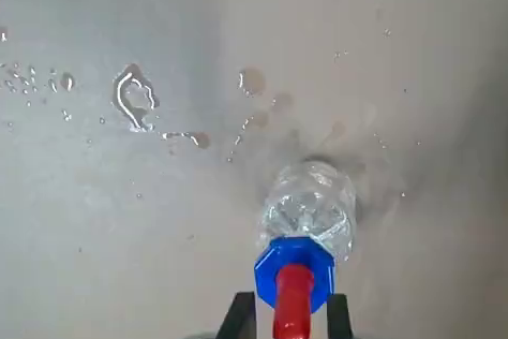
<question>If I'm the end effector, what's the offset to the dropper bottle at (304, 216) from my fingertips?</question>
<answer>Right by 0 centimeters / up by 2 centimeters / forward by 7 centimeters.</answer>
